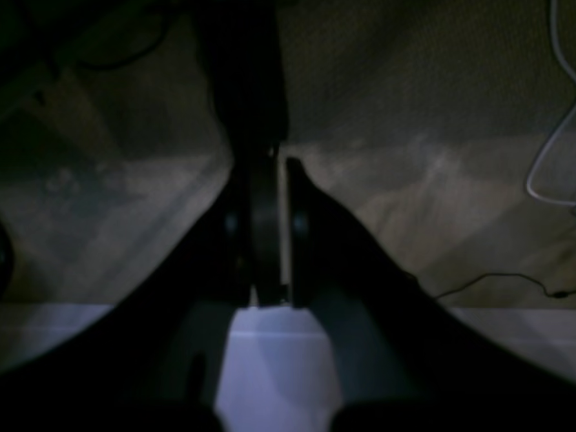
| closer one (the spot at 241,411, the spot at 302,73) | the spot at 302,73 |
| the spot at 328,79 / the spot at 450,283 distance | 70.8 cm |
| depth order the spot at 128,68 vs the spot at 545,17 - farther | the spot at 128,68 |
